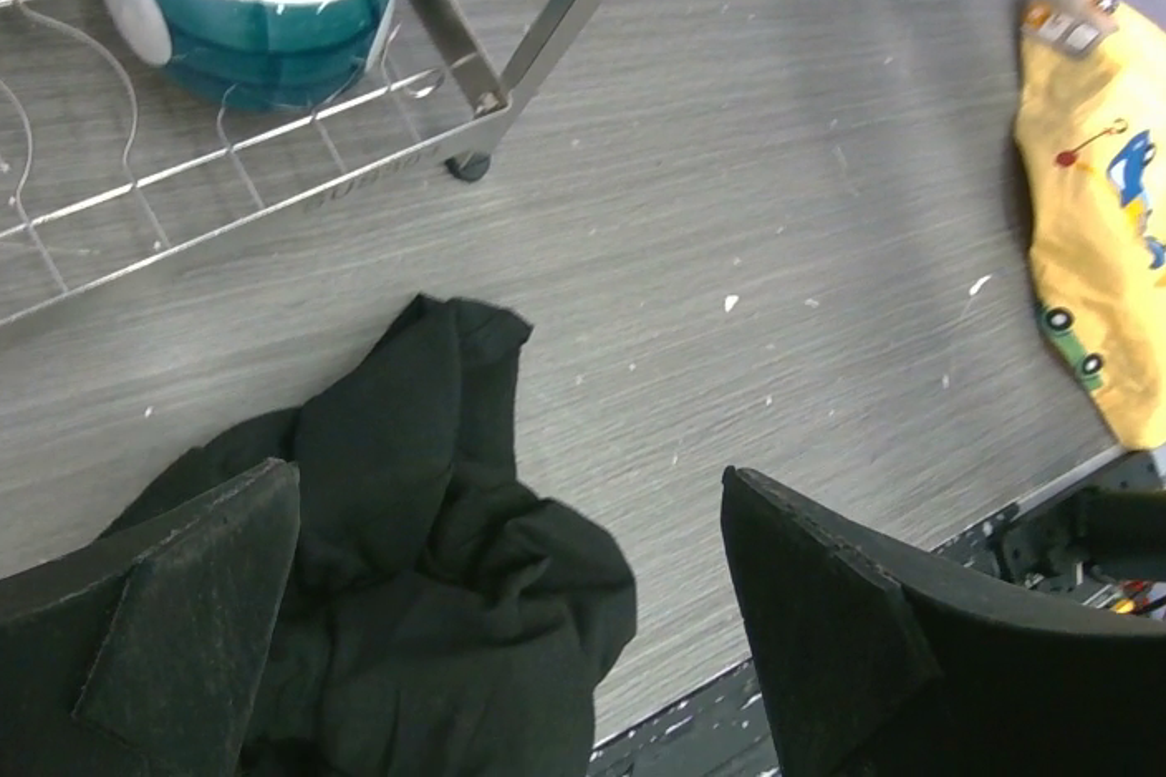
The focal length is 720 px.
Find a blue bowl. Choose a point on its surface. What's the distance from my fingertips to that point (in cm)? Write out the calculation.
Where the fingertips would meet: at (507, 470), depth ≈ 14.9 cm
Blue bowl: at (264, 43), depth ≈ 24.8 cm
Ahead = object depth - fingertip depth = 24.8 - 14.9 = 9.9 cm
Right of the fingertips ≈ -8.7 cm
Down from the fingertips ≈ -13.6 cm
Total distance = √(ahead² + right² + down²) = √(9.9² + (-8.7)² + (-13.6)²) = 18.9 cm
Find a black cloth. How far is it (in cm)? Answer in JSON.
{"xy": [459, 618], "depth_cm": 24.0}
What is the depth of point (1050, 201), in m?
0.53
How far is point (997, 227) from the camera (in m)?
0.54
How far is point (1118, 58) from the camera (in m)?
0.53
